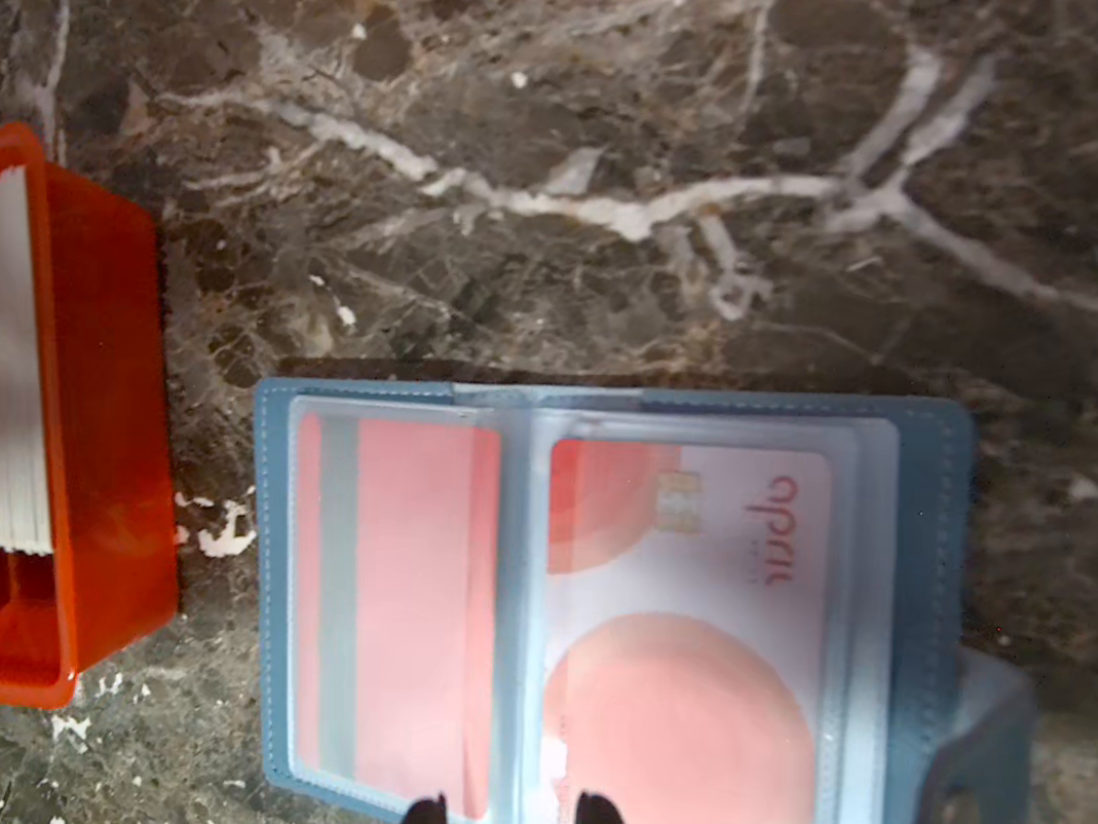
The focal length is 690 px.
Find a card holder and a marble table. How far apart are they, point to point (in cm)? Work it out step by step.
Card holder: pixel (933, 495), depth ≈ 12.2 cm
Marble table: pixel (645, 153), depth ≈ 14.5 cm
Offset in the image plane ≈ 8.0 cm
Depth offset = 14.5 − 12.2 = 2.3 cm
Straight-line distance = √(offset in the image plane² + depth offset²) = √(8.0² + 2.3²) = 8.3 cm
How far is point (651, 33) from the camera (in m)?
0.144
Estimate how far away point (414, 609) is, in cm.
16.3
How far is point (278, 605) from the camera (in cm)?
18.5
